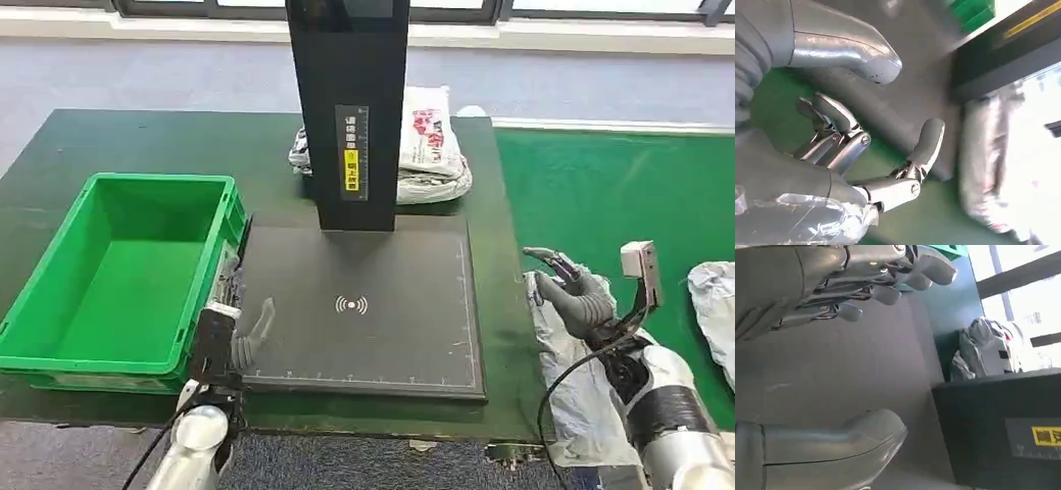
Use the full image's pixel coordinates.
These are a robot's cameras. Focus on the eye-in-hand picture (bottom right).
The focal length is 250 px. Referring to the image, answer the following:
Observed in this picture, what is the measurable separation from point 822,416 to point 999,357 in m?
0.36

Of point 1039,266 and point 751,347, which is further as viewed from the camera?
point 1039,266

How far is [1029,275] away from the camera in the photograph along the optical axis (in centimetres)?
198.5

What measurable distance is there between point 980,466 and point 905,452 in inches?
4.77

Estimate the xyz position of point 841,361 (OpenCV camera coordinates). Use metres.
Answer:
(-0.058, -0.006, 0.250)

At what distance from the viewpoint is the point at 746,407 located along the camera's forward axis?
0.17 meters

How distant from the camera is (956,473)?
14.91 inches

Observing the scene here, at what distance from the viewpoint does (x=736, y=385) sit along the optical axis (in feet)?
0.55

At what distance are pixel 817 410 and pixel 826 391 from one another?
2.0 cm

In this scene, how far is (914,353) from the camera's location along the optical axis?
1.198 ft

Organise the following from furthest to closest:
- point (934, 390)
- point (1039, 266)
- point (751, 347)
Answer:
point (1039, 266)
point (934, 390)
point (751, 347)

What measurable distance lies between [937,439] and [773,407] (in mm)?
250

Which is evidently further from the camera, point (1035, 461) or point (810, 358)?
point (1035, 461)

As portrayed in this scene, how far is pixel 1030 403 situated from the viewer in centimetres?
29.6

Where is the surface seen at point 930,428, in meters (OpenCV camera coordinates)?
(0.045, 0.086, 0.357)

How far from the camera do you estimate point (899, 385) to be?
0.32m

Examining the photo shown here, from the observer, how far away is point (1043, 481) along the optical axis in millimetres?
305
